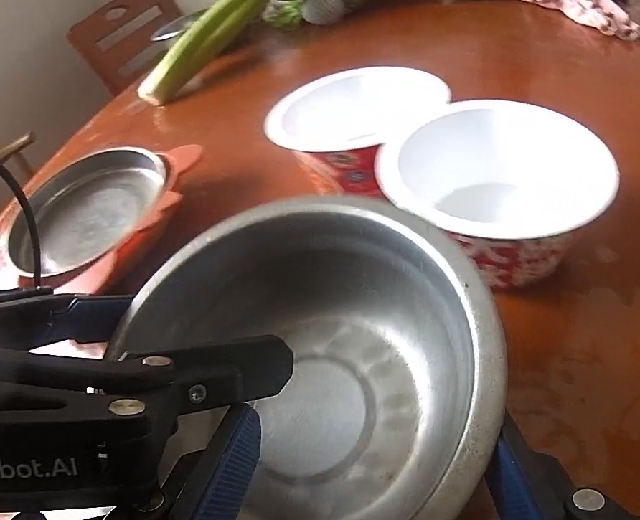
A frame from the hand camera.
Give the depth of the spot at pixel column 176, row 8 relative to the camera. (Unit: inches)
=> 49.5 in
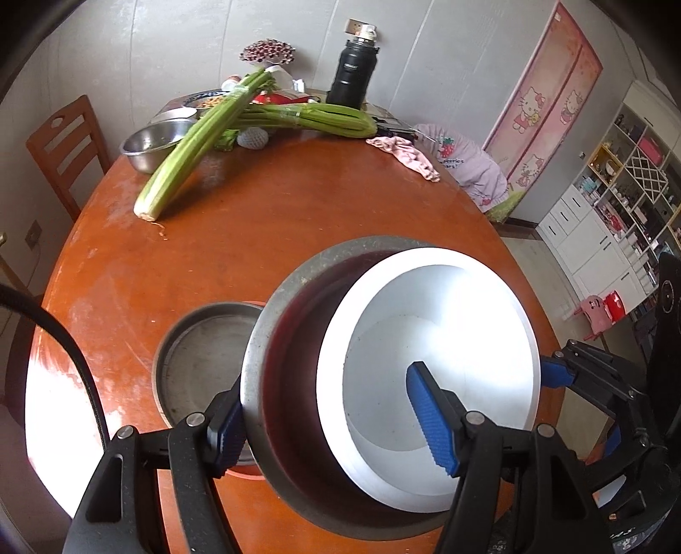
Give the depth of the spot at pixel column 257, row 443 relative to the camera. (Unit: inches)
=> 3.4 in
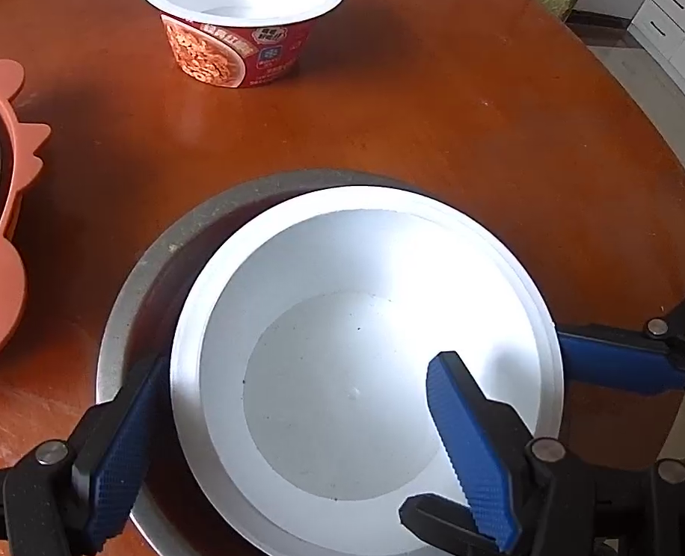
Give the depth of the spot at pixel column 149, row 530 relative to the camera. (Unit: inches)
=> 3.9 in
